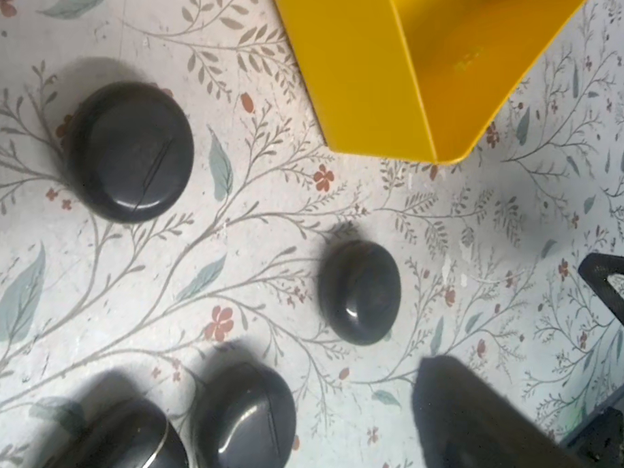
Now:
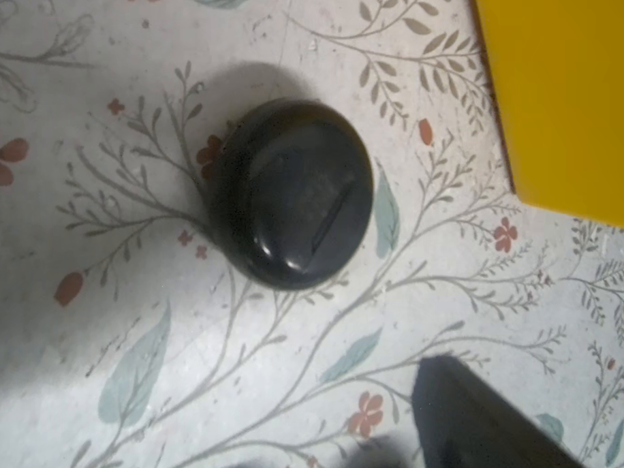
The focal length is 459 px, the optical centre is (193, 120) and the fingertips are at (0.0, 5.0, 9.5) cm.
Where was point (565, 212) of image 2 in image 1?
[366, 154]
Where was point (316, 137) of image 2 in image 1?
[141, 106]
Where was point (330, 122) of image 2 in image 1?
[152, 95]
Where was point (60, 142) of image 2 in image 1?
out of view
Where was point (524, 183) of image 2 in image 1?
[330, 136]
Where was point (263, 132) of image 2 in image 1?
[99, 107]
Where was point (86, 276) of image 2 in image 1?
out of view
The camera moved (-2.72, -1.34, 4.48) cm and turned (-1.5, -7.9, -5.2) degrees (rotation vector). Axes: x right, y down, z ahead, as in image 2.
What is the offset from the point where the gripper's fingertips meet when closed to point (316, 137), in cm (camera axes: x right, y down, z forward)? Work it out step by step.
In image 1: (141, 106)
Lens distortion: small
Corrected for the turn = (141, 106) rotated by (1.5, 7.9, 5.2) degrees = (206, 92)
Shift in x = 206 - 316 = -110 px
Pixels from centre = 206 - 193 = 13 px
Depth = (focal length × move right - pixels from centre × move ahead) / shift = (459 × (-2.72) - 13 × 4.48) / (-110) = (-1248.48 - 58.24) / (-110) = -1306.72 / (-110) = 11.9 cm
Right of the camera = (x - centre x) × depth / focal length = (316 - 193) × 11.9 / 459 = 3.2 cm
Down from the camera = (y - centre y) × depth / focal length = (137 - 120) × 11.9 / 459 = 0.4 cm
From the fingertips = (right, down, depth) - fingertips = (3.2, 0.4, 11.9) - (0.0, 5.0, 9.5) = (3.2, -4.6, 2.4) cm
Would closing now pinch that exact spot? no
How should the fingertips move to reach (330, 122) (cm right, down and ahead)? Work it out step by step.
In image 1: (152, 95)
Lens distortion: small
Corrected for the turn = (152, 95) rotated by (1.5, 7.9, 5.2) degrees = (218, 82)
Shift in x = 218 - 330 = -112 px
Pixels from centre = 218 - 193 = 25 px
Depth = (focal length × move right - pixels from centre × move ahead) / shift = (459 × (-2.72) - 25 × 4.48) / (-112) = (-1248.48 - 112) / (-112) = -1360.48 / (-112) = 12.1 cm
Right of the camera = (x - centre x) × depth / focal length = (330 - 193) × 12.1 / 459 = 3.6 cm
Down from the camera = (y - centre y) × depth / focal length = (122 - 120) × 12.1 / 459 = 0.1 cm
From the fingertips = (right, down, depth) - fingertips = (3.6, 0.1, 12.1) - (0.0, 5.0, 9.5) = (3.6, -4.9, 2.6) cm
Would closing now pinch that exact spot? no
